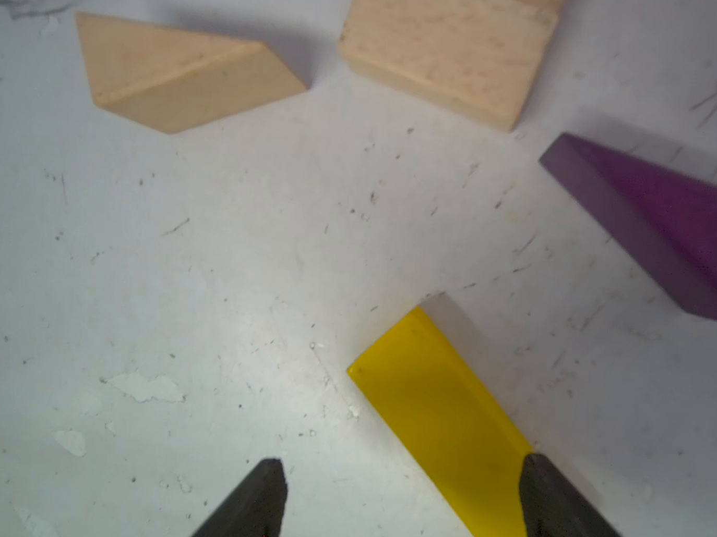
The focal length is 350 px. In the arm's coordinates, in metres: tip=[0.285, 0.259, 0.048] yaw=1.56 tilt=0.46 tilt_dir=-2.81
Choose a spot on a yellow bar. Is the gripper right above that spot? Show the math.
Yellow bar: pixel (427, 394)
Spot straight below the gripper: (410, 445)
Gap right in the image ≈ 0.006 m
Gap up in the image ≈ 0.016 m
Image right, in the arm's axes = (cos(yaw), sin(yaw)) = (cos(1.56), sin(1.56)) = (0.011, 1.000)
Image up, in the arm's axes = (-sin(yaw), cos(yaw)) = (-1.000, 0.011)
Move = gap right × image right + gap up × image up = 0.006 × (0.011, 1.000) + 0.016 × (-1.000, 0.011) = (-0.016, 0.006) m
Goal = tip + move = (0.285, 0.259) + (-0.016, 0.006) = (0.269, 0.265) m
Length of the move = √((-0.016)² + 0.006²) = 0.017 m
Lined up (within 0.02 m)? 0.017 < 0.02, so yes
